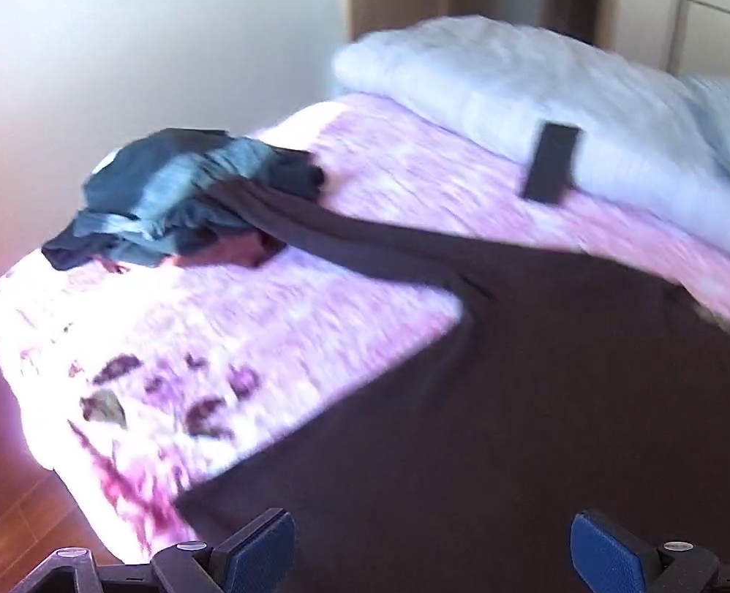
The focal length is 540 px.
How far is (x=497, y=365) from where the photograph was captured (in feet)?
2.07

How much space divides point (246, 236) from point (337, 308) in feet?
0.60

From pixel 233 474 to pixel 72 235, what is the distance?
533mm

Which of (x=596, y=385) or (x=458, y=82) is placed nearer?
(x=596, y=385)

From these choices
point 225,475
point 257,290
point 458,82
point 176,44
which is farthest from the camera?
point 176,44

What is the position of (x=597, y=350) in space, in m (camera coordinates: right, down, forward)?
(0.290, 0.061, 0.646)

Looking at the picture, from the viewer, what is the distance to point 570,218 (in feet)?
2.85

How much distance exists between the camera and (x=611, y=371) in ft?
2.04

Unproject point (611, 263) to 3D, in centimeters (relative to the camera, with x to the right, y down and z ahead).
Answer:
(36.4, -6.0, 76.9)

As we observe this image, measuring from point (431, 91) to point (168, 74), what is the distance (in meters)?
0.95

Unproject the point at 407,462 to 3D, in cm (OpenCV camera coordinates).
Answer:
(4.2, 16.7, 53.7)

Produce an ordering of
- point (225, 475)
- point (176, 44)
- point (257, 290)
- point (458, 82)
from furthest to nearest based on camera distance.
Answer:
point (176, 44)
point (458, 82)
point (257, 290)
point (225, 475)

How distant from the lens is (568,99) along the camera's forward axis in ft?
3.21

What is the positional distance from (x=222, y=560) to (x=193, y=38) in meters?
1.82

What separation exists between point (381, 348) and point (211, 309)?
23.2 centimetres

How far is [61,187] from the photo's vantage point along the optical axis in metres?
1.49

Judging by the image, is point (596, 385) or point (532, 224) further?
point (532, 224)

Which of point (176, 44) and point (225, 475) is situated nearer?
point (225, 475)

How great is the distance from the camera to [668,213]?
2.671 feet

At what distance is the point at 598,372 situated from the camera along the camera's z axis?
2.029 feet

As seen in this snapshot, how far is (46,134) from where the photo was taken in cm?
137.5

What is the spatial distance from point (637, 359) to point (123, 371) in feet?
2.10

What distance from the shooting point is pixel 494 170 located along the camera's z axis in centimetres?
98.3
